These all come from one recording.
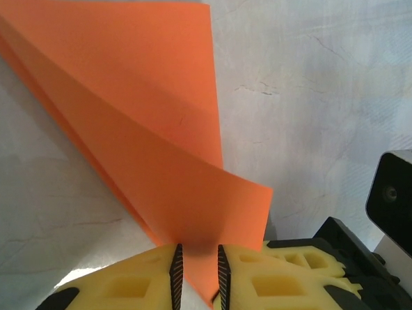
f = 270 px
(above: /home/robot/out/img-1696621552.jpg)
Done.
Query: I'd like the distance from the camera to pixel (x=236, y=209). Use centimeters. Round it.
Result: 10 centimetres
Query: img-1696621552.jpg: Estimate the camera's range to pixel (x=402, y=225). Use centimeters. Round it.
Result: 14 centimetres
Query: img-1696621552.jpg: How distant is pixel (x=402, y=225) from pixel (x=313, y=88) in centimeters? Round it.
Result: 10 centimetres
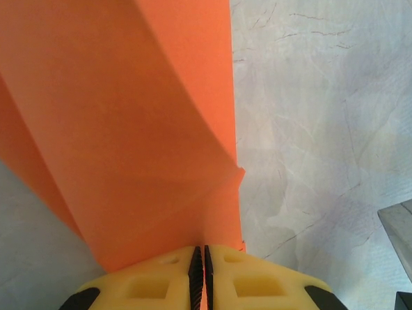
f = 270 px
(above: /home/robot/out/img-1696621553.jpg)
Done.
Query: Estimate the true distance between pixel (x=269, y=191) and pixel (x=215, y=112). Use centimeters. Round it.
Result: 5 centimetres
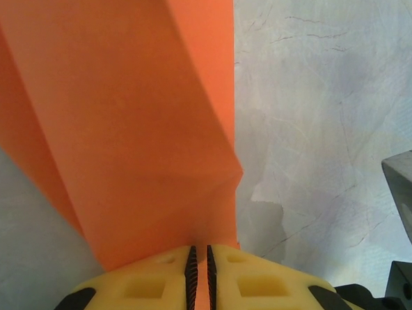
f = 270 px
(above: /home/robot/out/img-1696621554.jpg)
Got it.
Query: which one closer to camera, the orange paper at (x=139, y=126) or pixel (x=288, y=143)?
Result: the orange paper at (x=139, y=126)
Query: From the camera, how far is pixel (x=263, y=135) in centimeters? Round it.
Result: 10 centimetres
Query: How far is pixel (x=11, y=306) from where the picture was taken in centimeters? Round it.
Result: 6 centimetres
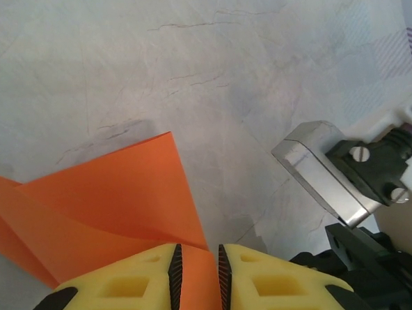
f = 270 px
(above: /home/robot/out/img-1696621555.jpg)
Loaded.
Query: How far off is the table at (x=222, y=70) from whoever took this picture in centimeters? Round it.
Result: 16 centimetres
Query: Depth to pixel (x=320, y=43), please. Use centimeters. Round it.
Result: 26 centimetres
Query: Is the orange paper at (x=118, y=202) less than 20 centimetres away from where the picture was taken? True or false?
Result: true
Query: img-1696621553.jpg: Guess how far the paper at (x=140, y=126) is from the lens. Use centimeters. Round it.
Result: 7 centimetres
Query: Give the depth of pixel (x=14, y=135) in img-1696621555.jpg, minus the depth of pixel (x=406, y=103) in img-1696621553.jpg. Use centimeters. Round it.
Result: -9 centimetres
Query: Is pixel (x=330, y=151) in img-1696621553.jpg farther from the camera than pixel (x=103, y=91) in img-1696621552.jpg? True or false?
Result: true
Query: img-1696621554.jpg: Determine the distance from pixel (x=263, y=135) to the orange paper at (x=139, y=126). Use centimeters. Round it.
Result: 5 centimetres
